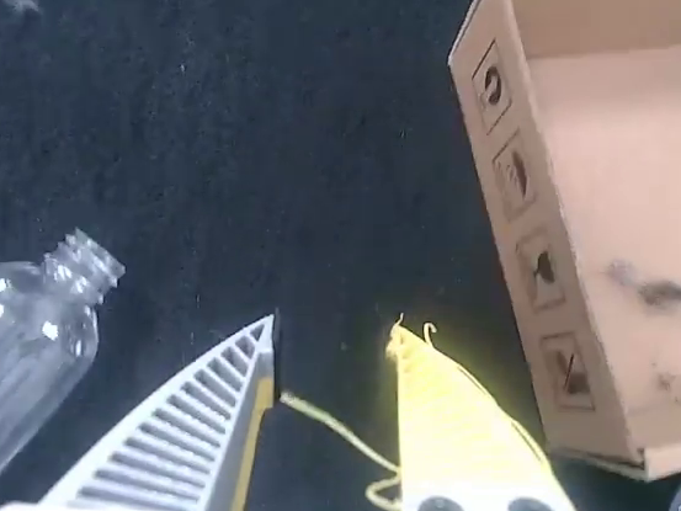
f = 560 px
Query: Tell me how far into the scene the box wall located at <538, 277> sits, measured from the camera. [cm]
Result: approx. 17.8 centimetres
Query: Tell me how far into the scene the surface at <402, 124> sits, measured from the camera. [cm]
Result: approx. 21.8 centimetres
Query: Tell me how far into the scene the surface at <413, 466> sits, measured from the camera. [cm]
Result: approx. 8.7 centimetres
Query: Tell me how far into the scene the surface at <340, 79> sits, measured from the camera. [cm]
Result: approx. 22.1 centimetres
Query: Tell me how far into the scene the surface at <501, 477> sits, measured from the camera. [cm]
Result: approx. 8.2 centimetres
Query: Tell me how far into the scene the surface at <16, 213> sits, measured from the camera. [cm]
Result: approx. 19.5 centimetres
